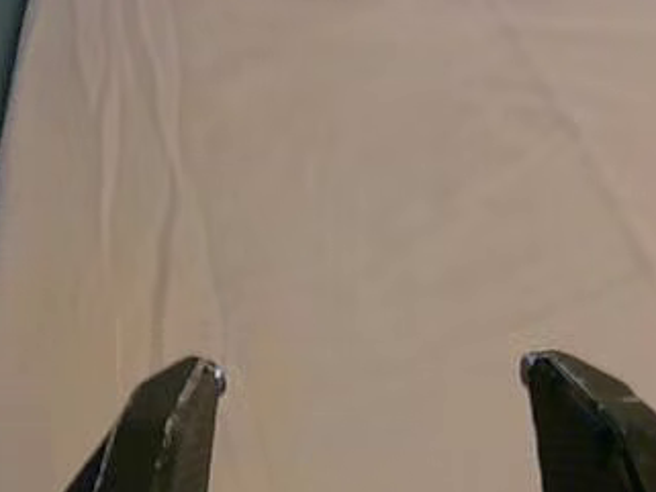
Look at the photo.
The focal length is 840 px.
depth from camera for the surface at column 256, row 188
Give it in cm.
51.7
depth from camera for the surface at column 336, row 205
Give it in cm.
49.9
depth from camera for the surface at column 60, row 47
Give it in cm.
63.7
